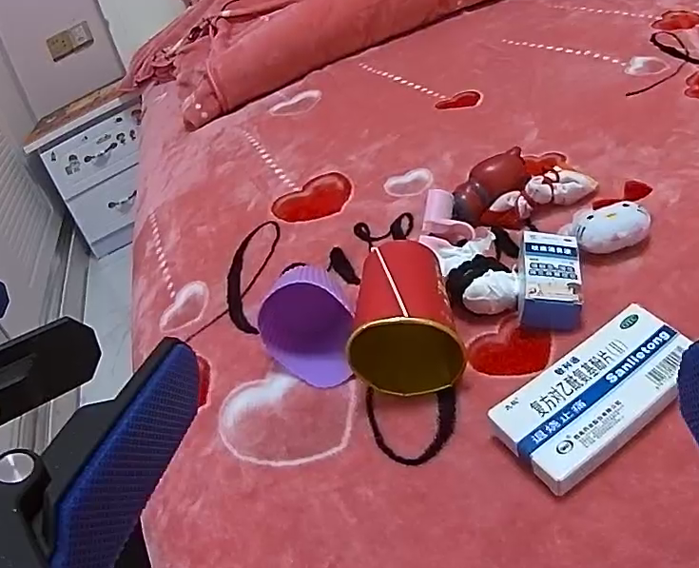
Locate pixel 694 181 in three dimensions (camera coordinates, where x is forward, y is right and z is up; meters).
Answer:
(0.409, 0.276, 0.075)

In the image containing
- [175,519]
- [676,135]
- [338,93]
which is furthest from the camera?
[338,93]

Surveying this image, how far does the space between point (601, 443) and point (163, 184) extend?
0.707 metres

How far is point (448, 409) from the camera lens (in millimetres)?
339

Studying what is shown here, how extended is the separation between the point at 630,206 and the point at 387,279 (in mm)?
181

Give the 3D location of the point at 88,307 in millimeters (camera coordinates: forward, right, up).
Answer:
(1709, -812, -100)

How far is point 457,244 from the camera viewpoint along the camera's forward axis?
465mm

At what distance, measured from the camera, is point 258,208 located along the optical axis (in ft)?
2.063

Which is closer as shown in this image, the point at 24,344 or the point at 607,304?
the point at 24,344

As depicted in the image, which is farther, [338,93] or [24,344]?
[338,93]

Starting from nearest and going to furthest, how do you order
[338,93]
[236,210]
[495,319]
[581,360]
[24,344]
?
[24,344], [581,360], [495,319], [236,210], [338,93]

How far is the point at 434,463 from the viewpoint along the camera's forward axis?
1.020ft

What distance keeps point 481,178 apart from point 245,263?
23.1 cm

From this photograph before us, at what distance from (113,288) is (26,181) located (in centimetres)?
45.5

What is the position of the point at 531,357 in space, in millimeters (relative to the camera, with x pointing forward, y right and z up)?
(347, 109, -47)

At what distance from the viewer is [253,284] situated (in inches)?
20.28

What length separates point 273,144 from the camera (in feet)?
2.510

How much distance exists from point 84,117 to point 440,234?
62.12 inches

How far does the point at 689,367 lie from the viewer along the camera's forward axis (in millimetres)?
103

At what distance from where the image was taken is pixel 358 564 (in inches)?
10.93

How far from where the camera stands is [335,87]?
0.897 meters

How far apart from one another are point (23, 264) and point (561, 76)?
1.420 m

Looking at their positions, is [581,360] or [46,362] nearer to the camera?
[46,362]
